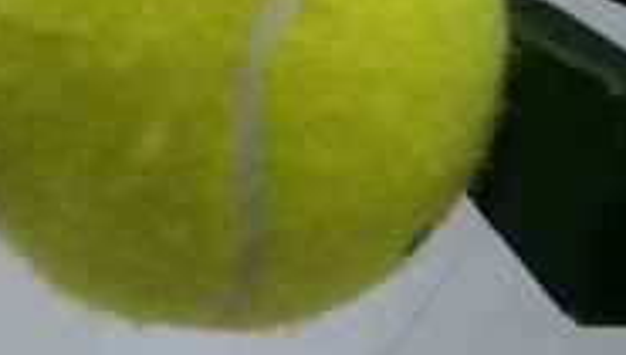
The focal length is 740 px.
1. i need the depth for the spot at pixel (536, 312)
354 mm
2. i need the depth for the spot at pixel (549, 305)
359 mm
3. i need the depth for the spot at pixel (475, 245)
372 mm
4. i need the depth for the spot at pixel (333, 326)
324 mm
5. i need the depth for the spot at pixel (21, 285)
297 mm
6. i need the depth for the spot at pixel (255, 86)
58 mm
